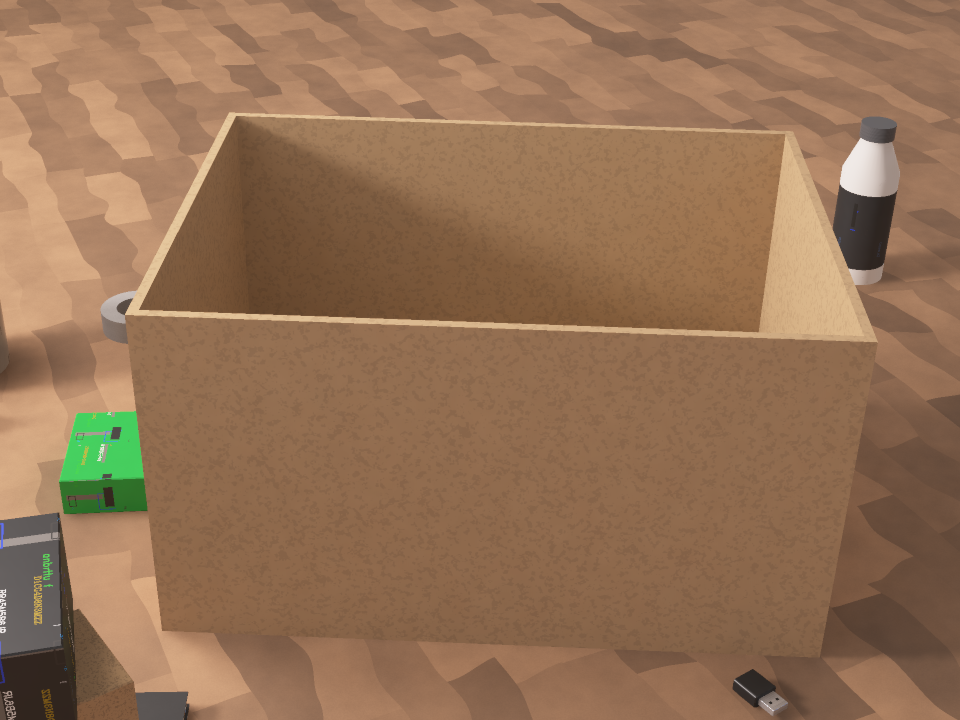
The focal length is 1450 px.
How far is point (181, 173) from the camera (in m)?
1.48
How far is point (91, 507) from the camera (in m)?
0.98
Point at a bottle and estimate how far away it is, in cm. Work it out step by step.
Pixel: (867, 200)
Edges: (838, 195), (894, 205)
Size in pixels = sqrt((894 - 838)^2 + (205 - 195)^2) = 57 px
Actual size: about 4.9 cm
Depth = focal length * actual size / size in pixels = 1450 * 4.9 / 57 = 124.6 cm
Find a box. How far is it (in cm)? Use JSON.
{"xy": [103, 465], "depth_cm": 98.5}
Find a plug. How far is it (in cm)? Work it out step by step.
Pixel: (759, 692)
Edges: (739, 676), (782, 710)
Size in pixels = sqrt((782 - 739)^2 + (710 - 676)^2) = 55 px
Actual size: about 3.1 cm
Depth = focal length * actual size / size in pixels = 1450 * 3.1 / 55 = 81.7 cm
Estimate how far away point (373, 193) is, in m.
1.05
